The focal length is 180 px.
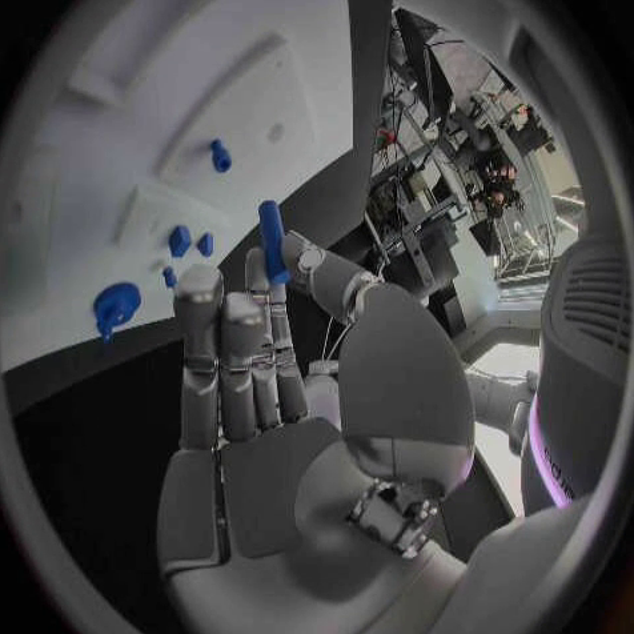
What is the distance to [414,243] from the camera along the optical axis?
1066 millimetres

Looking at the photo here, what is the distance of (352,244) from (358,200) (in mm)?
965

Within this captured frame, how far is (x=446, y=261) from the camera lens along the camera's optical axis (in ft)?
3.51

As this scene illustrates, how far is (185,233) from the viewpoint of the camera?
0.458 feet

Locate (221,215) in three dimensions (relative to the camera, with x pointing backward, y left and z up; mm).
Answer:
(-176, 109, 94)

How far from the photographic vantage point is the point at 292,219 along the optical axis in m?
0.30

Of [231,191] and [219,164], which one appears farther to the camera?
[231,191]

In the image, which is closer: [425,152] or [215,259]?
[215,259]

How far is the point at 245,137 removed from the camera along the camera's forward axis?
0.356 feet

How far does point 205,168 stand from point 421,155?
141.3 centimetres

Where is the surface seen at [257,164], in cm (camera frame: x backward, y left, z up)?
(-14.4, 5.7, 11.9)

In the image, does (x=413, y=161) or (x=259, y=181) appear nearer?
(x=259, y=181)

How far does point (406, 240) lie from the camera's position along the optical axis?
108.4cm

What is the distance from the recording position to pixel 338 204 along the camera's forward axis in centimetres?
36.0

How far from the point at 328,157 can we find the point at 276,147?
0.09m

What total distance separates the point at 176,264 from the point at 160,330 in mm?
228

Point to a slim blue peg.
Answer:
(271, 240)

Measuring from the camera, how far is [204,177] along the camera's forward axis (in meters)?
0.12
